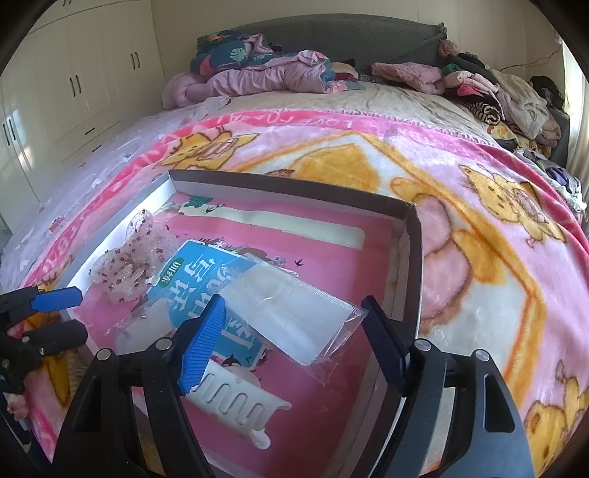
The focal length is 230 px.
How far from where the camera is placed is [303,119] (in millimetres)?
480

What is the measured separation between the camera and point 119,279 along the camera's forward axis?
0.15 m

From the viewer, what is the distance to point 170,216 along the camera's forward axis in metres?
0.25

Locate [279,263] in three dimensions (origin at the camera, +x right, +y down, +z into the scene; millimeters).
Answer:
(-10, 18, 187)

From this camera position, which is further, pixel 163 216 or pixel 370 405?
pixel 163 216

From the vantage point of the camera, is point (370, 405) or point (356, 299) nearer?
point (370, 405)

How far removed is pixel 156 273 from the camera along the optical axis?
0.17 meters

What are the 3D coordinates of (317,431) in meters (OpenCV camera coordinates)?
(0.015, 0.110, 0.097)

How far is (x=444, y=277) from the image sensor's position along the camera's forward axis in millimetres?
160

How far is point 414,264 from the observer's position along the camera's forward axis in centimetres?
13.8

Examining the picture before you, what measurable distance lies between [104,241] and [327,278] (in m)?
0.25

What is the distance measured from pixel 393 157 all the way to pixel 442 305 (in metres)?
0.26

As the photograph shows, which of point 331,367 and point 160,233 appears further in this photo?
point 160,233

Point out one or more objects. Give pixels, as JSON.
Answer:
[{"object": "clear packet", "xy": [291, 316]}]

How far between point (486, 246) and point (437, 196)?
9.2 cm

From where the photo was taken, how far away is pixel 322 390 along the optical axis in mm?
115

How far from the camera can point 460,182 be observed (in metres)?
0.26

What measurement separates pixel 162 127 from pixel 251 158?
634 mm
